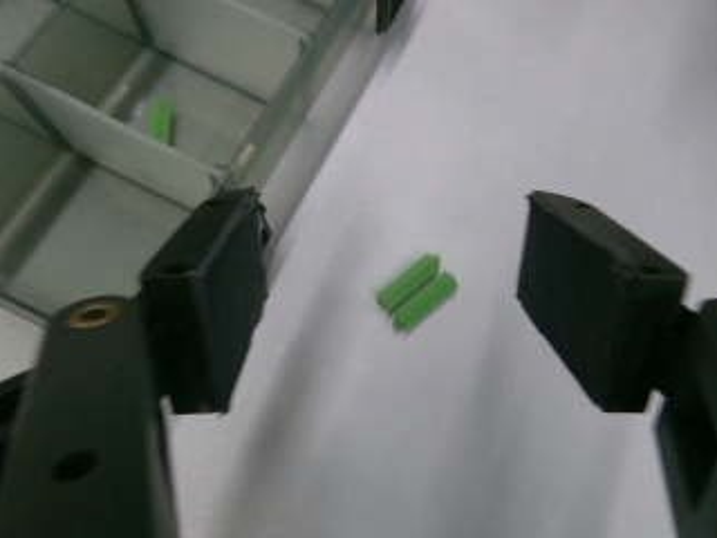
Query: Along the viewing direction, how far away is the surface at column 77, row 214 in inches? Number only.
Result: 6.2
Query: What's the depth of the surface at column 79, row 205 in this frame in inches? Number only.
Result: 6.2
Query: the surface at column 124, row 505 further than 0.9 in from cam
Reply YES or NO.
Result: YES.
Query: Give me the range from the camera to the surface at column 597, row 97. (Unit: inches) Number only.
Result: 7.8
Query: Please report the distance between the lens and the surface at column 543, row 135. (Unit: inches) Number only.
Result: 7.4
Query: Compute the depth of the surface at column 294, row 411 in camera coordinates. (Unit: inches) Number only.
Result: 5.8
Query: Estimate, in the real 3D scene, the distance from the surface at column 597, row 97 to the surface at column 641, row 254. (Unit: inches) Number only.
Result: 5.8
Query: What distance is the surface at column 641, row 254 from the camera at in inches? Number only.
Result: 3.1
